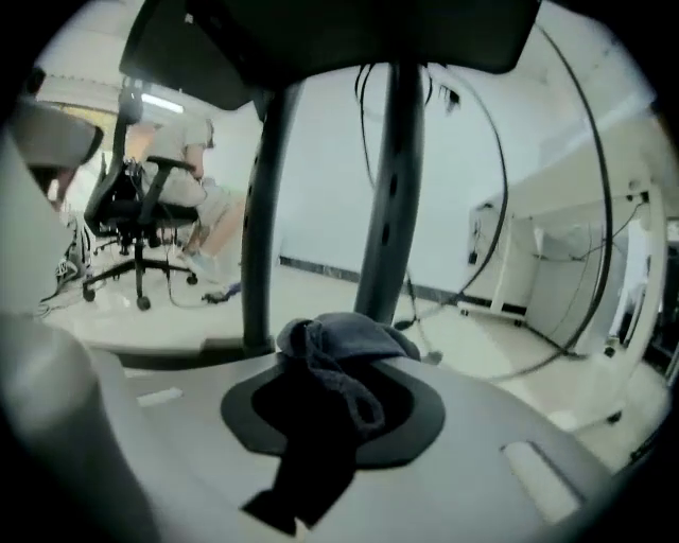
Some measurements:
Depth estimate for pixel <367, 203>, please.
900 mm.
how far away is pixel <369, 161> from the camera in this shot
871 mm.
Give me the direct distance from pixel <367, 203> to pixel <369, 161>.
273 mm.
